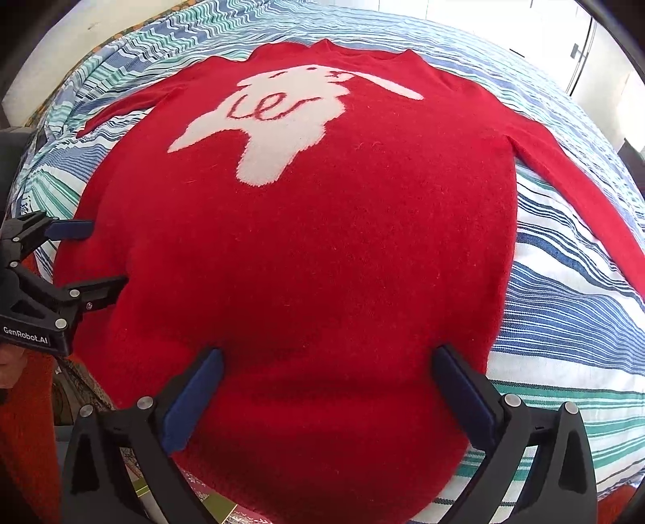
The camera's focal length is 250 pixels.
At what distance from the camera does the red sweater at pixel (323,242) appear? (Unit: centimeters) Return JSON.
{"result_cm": 10.0}
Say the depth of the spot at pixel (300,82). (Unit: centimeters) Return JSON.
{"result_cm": 18.5}
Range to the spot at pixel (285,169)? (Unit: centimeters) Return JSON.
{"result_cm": 11.8}
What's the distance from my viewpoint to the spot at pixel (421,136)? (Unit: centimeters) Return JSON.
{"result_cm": 13.6}
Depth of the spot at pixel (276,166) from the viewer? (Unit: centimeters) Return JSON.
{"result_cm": 11.9}
